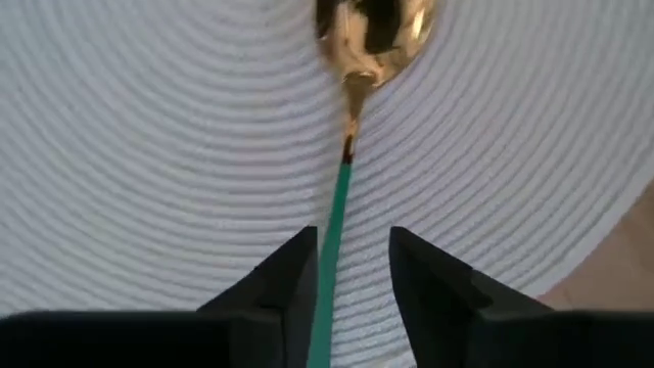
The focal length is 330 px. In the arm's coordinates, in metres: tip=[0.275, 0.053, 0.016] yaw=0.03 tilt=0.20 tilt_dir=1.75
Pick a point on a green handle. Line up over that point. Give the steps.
Green handle: at (329, 240)
Where the gripper would land: (352, 220)
Gap right in the image: about -0.009 m
Gap up in the image: about -0.008 m
Image right, in the arm's axes = (cos(yaw), sin(yaw)) = (cos(0.03), sin(0.03)) = (1.000, 0.030)
Image up, in the arm's axes = (-sin(yaw), cos(yaw)) = (-0.030, 1.000)
Move = gap right * image right + gap up * image up = -0.009 * (1.000, 0.030) + (-0.008) * (-0.030, 1.000) = (-0.009, -0.008) m
New position = tip + move = (0.275, 0.053) + (-0.009, -0.008) = (0.266, 0.045) m
Length of the move = sqrt((-0.009)^2 + (-0.008)^2) = 0.012 m
Lined up before moving (within 0.02 m)? 0.012 < 0.02, so yes
